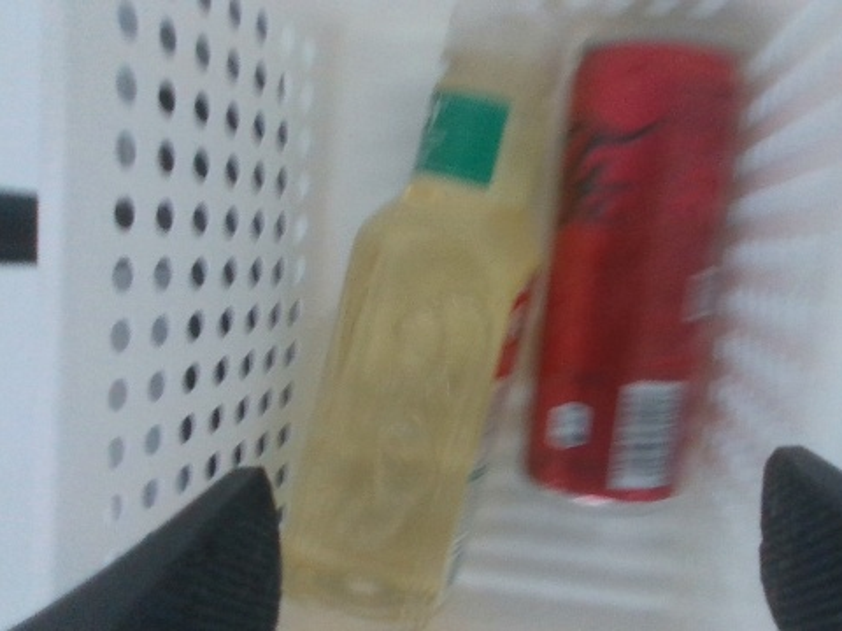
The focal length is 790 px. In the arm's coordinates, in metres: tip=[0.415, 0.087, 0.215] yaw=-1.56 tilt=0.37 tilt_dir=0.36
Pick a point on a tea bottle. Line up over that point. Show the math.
Tea bottle: at (406, 404)
Spot straight below the gripper: (575, 404)
Error right in the image: about -0.048 m
Error up in the image: about 0.005 m
Image right, in the arm's axes = (cos(yaw), sin(yaw)) = (cos(-1.56), sin(-1.56)) = (0.011, -1.000)
Image up, in the arm's axes = (-sin(yaw), cos(yaw)) = (1.000, 0.011)
Move = error right * image right + error up * image up = -0.048 * (0.011, -1.000) + 0.005 * (1.000, 0.011) = (0.004, 0.048) m
New position = tip + move = (0.415, 0.087) + (0.004, 0.048) = (0.419, 0.135) m
Length of the move = sqrt(0.004^2 + 0.048^2) = 0.048 m
Lined up before moving (within 0.02 m)? 0.048 >= 0.02, so no
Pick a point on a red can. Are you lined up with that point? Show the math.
Red can: at (634, 283)
Spot straight below the gripper: (575, 404)
Error right in the image: about 0.019 m
Error up in the image: about 0.038 m
Image right, in the arm's axes = (cos(yaw), sin(yaw)) = (cos(-1.56), sin(-1.56)) = (0.011, -1.000)
Image up, in the arm's axes = (-sin(yaw), cos(yaw)) = (1.000, 0.011)
Move = error right * image right + error up * image up = 0.019 * (0.011, -1.000) + 0.038 * (1.000, 0.011) = (0.038, -0.019) m
New position = tip + move = (0.415, 0.087) + (0.038, -0.019) = (0.453, 0.068) m
Length of the move = sqrt(0.038^2 + (-0.019)^2) = 0.042 m
Lined up (within 0.02 m)? 0.042 >= 0.02, so no
